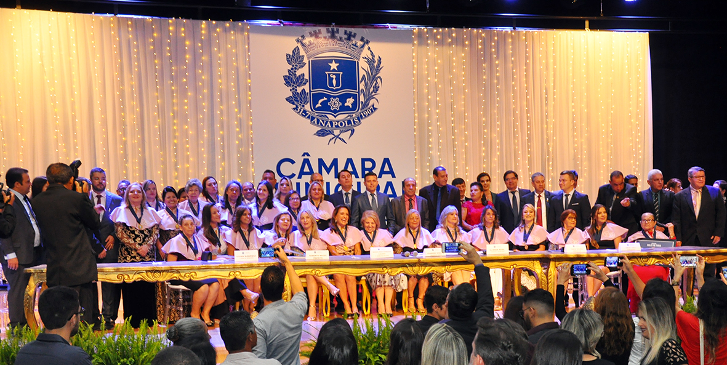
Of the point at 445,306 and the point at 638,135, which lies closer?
the point at 445,306

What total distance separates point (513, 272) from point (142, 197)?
3696 mm

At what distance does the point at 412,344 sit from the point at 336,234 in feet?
13.0

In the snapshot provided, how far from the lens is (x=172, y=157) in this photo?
905 centimetres

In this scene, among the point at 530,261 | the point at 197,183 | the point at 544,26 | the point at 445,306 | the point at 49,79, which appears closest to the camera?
the point at 445,306

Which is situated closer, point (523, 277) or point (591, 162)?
point (523, 277)

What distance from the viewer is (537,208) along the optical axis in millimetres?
7754

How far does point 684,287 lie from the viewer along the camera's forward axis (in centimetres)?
641

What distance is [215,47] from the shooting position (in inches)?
364

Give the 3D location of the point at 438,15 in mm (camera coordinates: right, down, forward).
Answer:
(1085, -2419, 9719)

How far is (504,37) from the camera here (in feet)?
33.5

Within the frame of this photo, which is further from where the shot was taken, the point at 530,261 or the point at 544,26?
the point at 544,26

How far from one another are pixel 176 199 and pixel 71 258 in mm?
1991

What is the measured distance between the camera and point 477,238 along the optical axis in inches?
276

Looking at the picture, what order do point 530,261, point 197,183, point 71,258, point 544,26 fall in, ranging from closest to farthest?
point 71,258 < point 530,261 < point 197,183 < point 544,26

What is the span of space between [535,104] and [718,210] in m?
3.30

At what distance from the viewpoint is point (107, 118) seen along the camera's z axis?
8789mm

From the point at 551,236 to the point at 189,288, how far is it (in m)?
3.76

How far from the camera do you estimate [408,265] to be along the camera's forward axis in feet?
18.4

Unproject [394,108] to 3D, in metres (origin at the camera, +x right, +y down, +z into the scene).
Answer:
(0.46, -1.07, 9.79)

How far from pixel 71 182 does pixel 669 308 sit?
404cm

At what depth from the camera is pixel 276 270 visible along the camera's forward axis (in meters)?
3.35

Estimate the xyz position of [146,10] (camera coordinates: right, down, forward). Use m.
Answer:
(-2.96, -2.34, 9.16)
